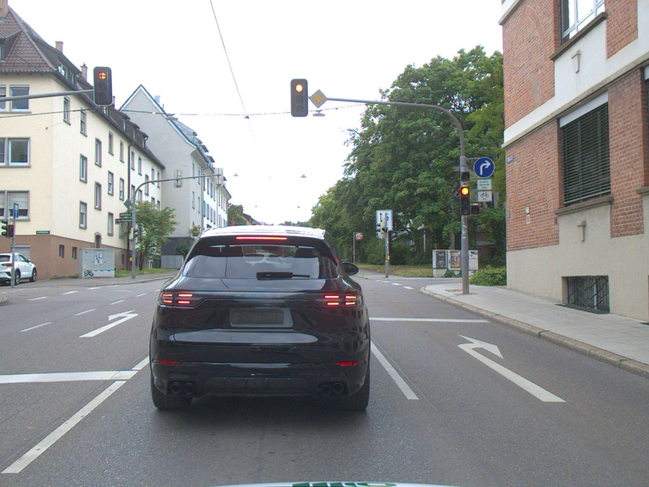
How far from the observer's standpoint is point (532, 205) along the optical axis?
59.5ft

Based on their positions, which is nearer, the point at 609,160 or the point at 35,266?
the point at 609,160

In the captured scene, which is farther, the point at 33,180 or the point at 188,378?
the point at 33,180

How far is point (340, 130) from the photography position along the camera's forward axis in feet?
183

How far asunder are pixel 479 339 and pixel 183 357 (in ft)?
22.7

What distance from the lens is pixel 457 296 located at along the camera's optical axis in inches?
739

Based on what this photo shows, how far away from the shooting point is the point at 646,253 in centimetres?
1231

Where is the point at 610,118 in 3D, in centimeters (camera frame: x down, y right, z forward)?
(-246, 593, 1368)

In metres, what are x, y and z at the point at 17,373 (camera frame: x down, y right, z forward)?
(1.50, -3.75, 7.91)

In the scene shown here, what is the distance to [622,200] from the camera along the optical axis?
521 inches

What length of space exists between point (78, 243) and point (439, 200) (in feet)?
74.7

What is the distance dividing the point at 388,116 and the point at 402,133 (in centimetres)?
210

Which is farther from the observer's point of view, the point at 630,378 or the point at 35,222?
the point at 35,222

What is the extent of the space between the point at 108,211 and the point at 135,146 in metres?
10.2

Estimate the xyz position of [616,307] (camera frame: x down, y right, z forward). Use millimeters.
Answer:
(1244, 5937, 13445)

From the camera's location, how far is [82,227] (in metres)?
41.5

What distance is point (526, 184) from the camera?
61.3ft

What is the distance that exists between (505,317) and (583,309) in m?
2.08

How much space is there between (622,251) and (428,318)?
160 inches

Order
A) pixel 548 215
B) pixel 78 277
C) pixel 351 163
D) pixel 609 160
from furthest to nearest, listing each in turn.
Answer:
pixel 351 163 > pixel 78 277 > pixel 548 215 > pixel 609 160

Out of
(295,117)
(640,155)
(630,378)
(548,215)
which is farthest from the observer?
(295,117)

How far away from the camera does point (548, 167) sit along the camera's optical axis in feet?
55.7

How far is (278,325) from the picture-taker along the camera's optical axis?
530cm
